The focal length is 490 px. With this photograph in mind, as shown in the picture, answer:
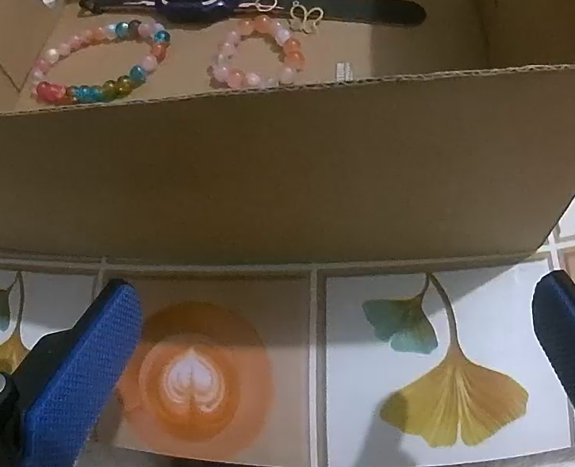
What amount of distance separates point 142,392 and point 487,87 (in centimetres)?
17.0

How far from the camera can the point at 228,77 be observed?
0.239m

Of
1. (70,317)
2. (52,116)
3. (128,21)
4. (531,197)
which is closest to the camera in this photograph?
(52,116)

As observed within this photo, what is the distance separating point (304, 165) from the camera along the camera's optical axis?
0.406 ft

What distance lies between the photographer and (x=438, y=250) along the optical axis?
178mm

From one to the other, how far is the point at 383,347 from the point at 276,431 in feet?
0.168

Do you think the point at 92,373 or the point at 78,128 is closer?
the point at 92,373

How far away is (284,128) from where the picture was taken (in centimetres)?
10.9

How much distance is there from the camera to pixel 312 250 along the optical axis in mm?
184

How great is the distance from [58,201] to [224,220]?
61 millimetres

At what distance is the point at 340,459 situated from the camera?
16.5 centimetres

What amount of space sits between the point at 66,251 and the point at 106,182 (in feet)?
0.298

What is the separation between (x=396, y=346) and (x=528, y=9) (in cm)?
13.6

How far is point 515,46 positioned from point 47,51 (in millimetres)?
295

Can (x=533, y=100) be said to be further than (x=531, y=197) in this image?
No

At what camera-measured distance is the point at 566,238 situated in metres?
0.174

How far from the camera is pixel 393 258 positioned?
0.189 m

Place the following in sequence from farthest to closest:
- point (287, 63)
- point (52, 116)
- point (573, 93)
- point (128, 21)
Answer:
point (128, 21)
point (287, 63)
point (52, 116)
point (573, 93)

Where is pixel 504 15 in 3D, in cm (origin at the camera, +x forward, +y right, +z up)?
(18.2, 9.5, 9.3)

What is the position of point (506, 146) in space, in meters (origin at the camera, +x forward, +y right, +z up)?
(0.108, 0.053, 0.020)

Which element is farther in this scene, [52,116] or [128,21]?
[128,21]

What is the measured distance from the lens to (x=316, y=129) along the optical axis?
0.355 ft

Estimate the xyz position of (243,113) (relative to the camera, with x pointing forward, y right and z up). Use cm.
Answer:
(10.5, -1.0, 2.6)
